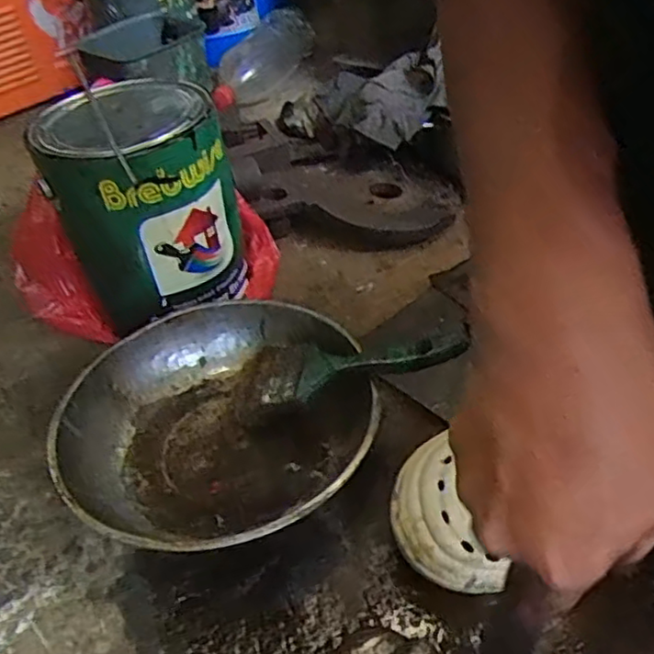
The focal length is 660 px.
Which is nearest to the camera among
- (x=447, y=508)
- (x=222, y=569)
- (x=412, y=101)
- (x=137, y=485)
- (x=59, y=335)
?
(x=447, y=508)

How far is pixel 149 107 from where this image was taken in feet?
2.064

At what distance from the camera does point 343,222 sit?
773mm

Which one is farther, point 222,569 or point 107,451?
point 107,451

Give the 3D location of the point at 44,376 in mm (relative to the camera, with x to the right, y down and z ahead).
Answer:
(-280, 49, 649)

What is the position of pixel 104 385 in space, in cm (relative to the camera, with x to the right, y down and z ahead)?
(-19.5, 5.1, 57.4)

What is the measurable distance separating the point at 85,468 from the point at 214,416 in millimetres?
116

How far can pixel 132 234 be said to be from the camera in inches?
23.17

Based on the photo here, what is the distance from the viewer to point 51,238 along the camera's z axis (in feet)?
2.255

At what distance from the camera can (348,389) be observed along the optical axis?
1.733ft

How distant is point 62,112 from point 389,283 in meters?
0.365

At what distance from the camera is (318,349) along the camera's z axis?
0.559 m

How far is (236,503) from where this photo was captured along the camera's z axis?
1.686 feet

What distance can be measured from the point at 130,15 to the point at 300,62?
0.311 meters

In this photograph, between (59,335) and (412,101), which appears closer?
(59,335)

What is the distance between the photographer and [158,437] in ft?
1.877

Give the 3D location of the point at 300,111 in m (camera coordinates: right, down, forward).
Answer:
(-0.043, -0.352, 1.071)

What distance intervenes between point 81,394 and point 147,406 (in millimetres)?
61

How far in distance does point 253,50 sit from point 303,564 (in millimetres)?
937

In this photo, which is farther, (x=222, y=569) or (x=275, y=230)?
(x=275, y=230)

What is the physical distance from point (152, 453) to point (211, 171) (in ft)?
0.840

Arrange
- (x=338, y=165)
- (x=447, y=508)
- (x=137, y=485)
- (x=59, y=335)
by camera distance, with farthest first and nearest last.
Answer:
(x=338, y=165)
(x=59, y=335)
(x=137, y=485)
(x=447, y=508)

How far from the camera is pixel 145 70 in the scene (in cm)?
95.7
